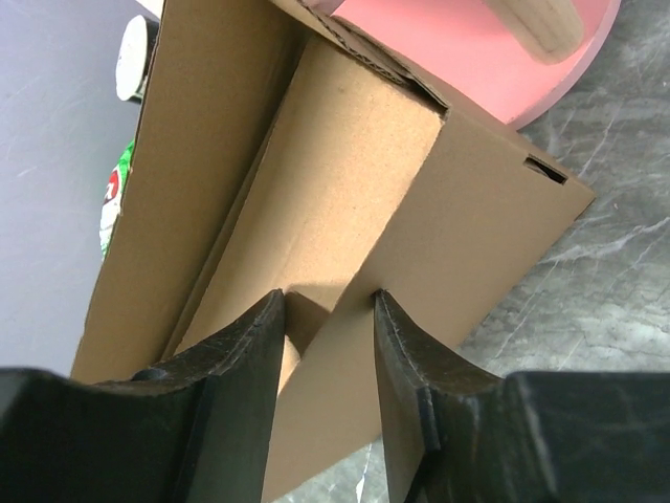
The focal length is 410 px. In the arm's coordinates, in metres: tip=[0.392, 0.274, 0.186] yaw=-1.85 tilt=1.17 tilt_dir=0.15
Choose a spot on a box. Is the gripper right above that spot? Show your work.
Box: at (317, 178)
Going straight down, the gripper lands at: (328, 300)
Gap right in the picture ≈ 0.009 m, ignoring height (the point only appears left of the landing spot because of the viewpoint)
Gap up in the picture ≈ 0.040 m
Picture right, in the arm's axes = (cos(yaw), sin(yaw)) = (cos(-1.85), sin(-1.85)) = (-0.276, -0.961)
Picture up, in the arm's axes = (-sin(yaw), cos(yaw)) = (0.961, -0.276)
Move = gap right × picture right + gap up × picture up = 0.009 × (-0.276, -0.961) + 0.040 × (0.961, -0.276) = (0.036, -0.020) m
Goal = tip + move = (0.392, 0.274) + (0.036, -0.020) = (0.428, 0.254) m
Distance to move = √(0.036² + (-0.020)²) = 0.041 m
Lined up (within 0.02 m)? 0.041 ≥ 0.02, so no
